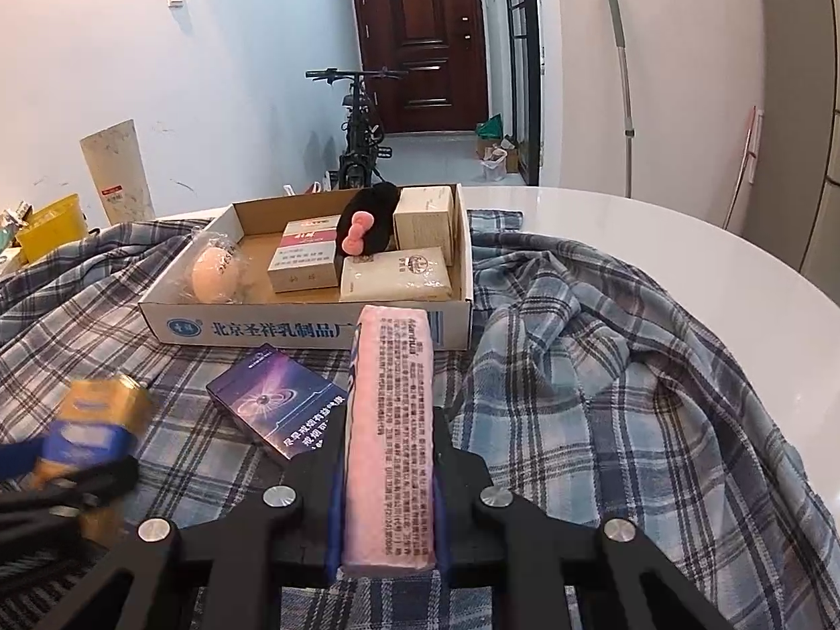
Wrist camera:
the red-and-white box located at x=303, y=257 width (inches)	2.1
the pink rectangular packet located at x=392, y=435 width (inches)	0.8
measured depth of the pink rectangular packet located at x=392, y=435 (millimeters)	95
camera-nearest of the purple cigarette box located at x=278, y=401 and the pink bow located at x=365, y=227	purple cigarette box
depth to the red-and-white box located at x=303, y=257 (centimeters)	32.8
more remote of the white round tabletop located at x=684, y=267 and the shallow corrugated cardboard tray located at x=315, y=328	white round tabletop
